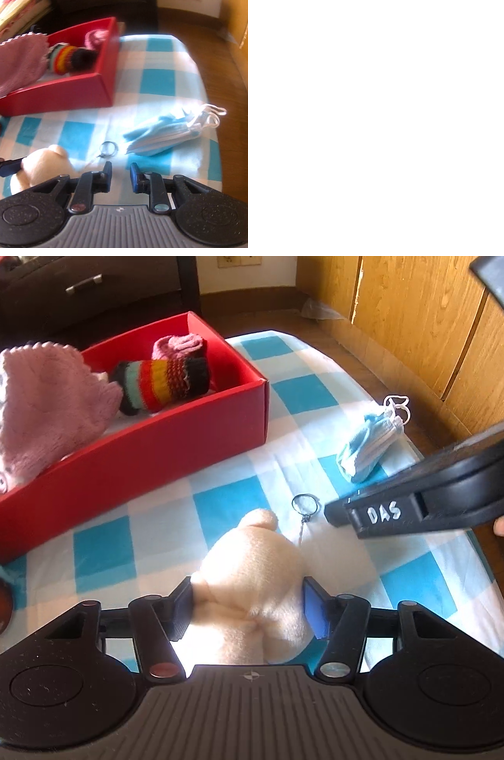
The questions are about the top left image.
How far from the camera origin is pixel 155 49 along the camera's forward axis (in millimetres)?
256

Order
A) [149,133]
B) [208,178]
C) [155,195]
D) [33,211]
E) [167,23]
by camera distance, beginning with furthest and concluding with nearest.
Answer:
[167,23], [208,178], [149,133], [155,195], [33,211]

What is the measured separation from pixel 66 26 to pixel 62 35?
568 mm

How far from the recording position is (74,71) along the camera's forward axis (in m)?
0.199

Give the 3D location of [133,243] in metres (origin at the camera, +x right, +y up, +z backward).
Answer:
(0.004, -0.040, -0.036)

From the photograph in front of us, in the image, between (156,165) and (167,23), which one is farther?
(167,23)

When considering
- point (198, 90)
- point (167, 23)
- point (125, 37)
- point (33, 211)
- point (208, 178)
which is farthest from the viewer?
point (167, 23)

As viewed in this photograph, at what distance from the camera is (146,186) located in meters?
0.090

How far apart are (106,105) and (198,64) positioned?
602 millimetres

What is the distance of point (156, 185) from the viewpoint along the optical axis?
0.077m

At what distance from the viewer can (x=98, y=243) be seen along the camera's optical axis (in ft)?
0.114

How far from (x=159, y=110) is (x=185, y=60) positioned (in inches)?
4.81

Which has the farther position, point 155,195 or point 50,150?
point 50,150

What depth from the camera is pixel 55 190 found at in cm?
6.7

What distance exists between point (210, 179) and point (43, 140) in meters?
0.258

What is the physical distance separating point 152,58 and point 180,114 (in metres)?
0.150

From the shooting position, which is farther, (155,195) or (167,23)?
(167,23)

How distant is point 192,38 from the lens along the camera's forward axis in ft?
2.251

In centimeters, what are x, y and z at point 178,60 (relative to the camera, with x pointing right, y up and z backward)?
(10.1, 11.8, -23.1)

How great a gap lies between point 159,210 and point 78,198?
0.039m

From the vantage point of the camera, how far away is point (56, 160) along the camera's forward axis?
0.449 feet

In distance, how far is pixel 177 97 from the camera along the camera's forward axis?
199 mm

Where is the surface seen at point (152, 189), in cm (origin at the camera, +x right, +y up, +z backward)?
(1.6, -3.6, -7.2)
